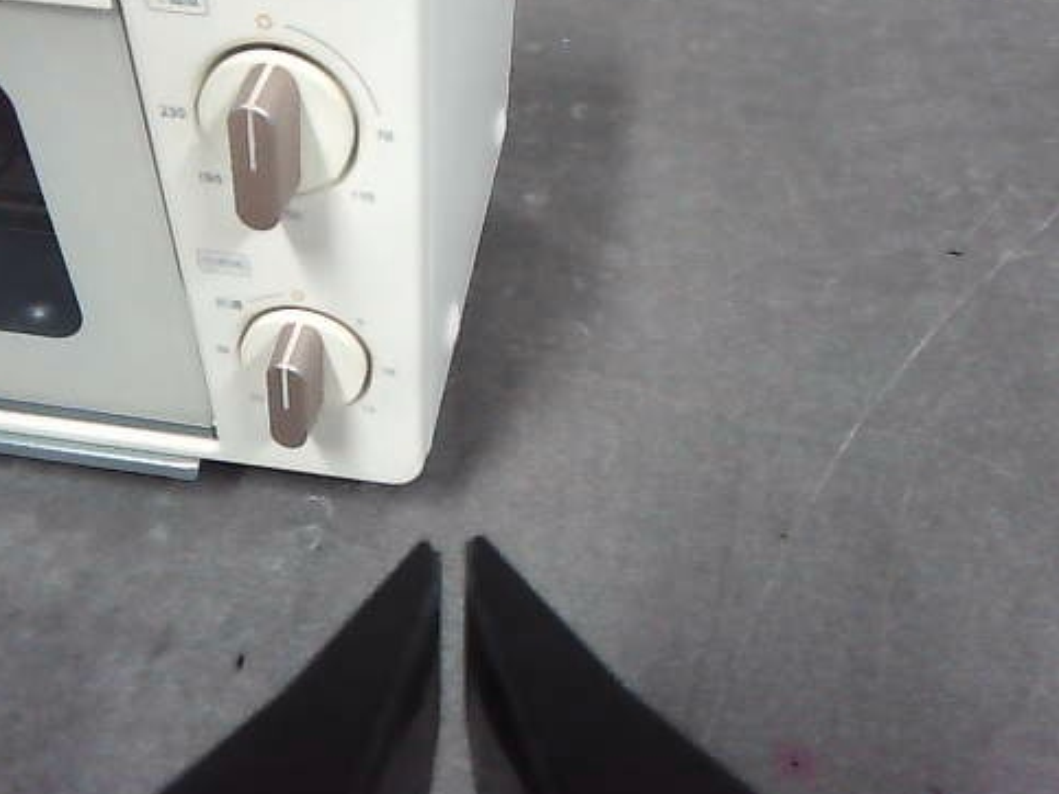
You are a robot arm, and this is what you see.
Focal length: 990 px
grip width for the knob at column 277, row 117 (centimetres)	2.9
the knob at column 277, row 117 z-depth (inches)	8.0
